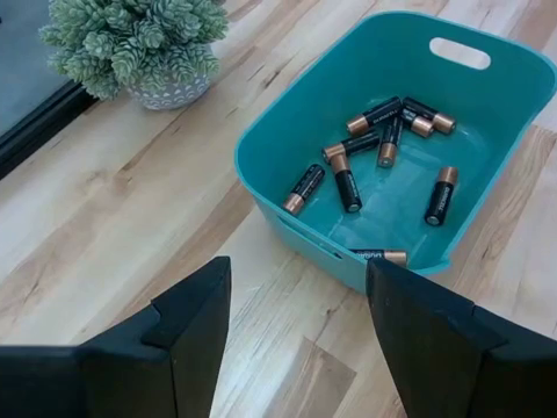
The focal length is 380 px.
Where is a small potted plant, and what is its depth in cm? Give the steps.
Location: (131, 44)
Edge pixels: (53, 54), (211, 54)
Span in pixels = 211 - 53 = 158 px
Real span: about 12.9 cm
Distance = focal length * real span / span in pixels = 380 * 12.9 / 158 = 31.0 cm
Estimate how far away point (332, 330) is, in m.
0.26
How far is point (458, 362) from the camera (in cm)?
6.4
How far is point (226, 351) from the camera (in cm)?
25.6
